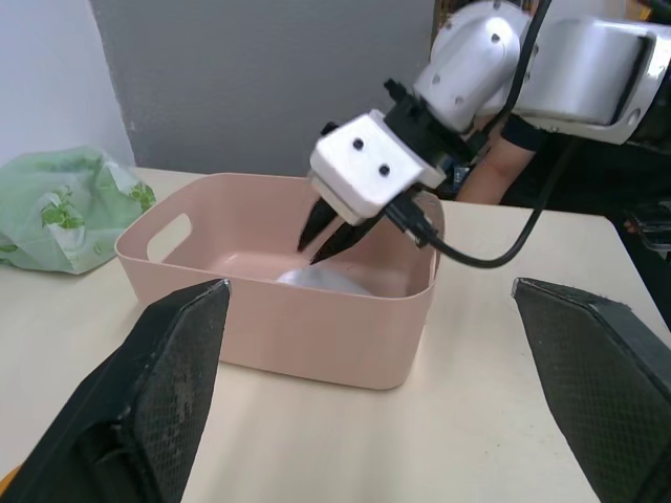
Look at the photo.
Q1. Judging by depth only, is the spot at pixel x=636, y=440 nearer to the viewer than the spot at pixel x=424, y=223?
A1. Yes

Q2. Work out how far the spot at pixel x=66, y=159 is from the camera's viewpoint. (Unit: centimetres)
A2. 48.6cm

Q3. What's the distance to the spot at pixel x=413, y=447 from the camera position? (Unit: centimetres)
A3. 26.2cm

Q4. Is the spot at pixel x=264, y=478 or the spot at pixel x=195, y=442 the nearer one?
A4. The spot at pixel x=195, y=442

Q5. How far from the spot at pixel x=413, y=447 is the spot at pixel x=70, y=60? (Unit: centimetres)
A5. 74.4cm

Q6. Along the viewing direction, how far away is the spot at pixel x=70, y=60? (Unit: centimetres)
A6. 65.0cm

